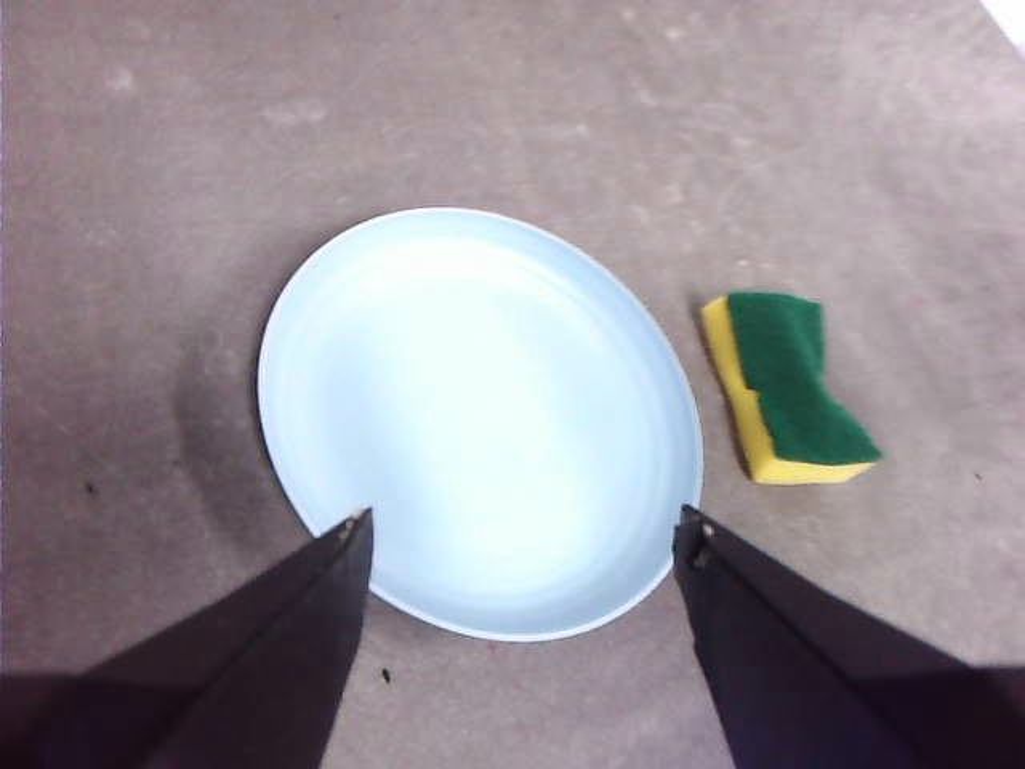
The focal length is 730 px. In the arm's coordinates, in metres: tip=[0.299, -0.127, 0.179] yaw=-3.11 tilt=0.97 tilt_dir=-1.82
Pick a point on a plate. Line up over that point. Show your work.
Plate: at (479, 420)
Where the gripper would land: (351, 689)
Error right in the image ≈ 0.043 m
Error up in the image ≈ 0.117 m
Image right, in the arm's axes = (cos(yaw), sin(yaw)) = (cos(-3.11), sin(-3.11)) = (-1.000, -0.032)
Image up, in the arm's axes = (-sin(yaw), cos(yaw)) = (0.032, -1.000)
Move = error right × image right + error up × image up = 0.043 × (-1.000, -0.032) + 0.117 × (0.032, -1.000) = (-0.039, -0.118) m
New position = tip + move = (0.299, -0.127) + (-0.039, -0.118) = (0.260, -0.245) m
Length of the move = √((-0.039)² + (-0.118)²) = 0.124 m
Lined up to begin with (within 0.02 m)? 0.124 ≥ 0.02, so no
